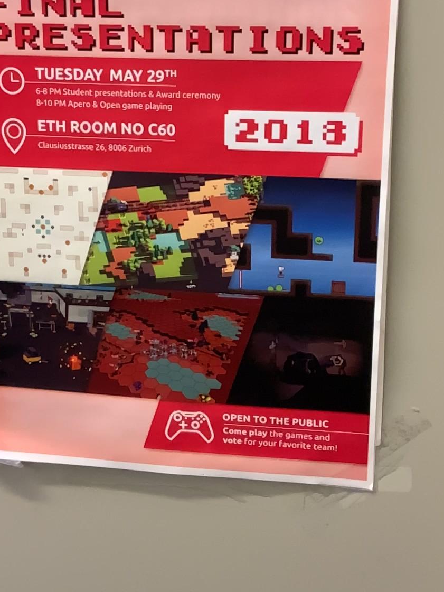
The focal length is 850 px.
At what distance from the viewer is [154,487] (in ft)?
2.16

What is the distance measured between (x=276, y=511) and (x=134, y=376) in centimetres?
15

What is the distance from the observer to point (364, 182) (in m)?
0.56

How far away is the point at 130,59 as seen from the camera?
560 mm

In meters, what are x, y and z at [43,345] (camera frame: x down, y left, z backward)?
(0.04, 0.13, -0.64)

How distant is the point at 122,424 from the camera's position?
64 cm

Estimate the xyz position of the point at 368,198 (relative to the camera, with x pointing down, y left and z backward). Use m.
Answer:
(-0.07, -0.10, -0.56)

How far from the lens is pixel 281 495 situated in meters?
0.64

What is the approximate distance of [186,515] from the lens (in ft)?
2.16

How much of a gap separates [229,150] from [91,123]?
3.8 inches

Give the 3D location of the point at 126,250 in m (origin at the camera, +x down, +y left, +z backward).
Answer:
(-0.03, 0.07, -0.60)

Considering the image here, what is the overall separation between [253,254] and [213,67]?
0.13 metres

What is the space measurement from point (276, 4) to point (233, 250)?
165 millimetres

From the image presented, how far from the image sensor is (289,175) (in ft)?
1.84

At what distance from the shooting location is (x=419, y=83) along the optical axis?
1.76ft

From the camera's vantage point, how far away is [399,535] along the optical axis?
0.63 m
